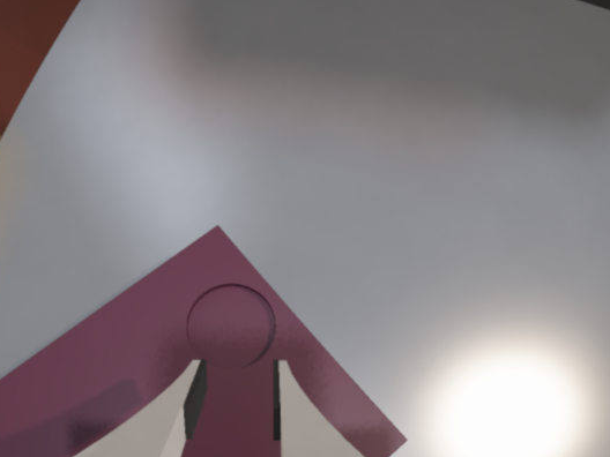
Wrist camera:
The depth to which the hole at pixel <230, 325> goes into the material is 0.004m.
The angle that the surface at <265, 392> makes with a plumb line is 90°.
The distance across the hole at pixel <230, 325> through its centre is 0.036m.
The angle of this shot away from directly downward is 26°.
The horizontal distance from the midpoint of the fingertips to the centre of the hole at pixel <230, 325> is 0.028m.
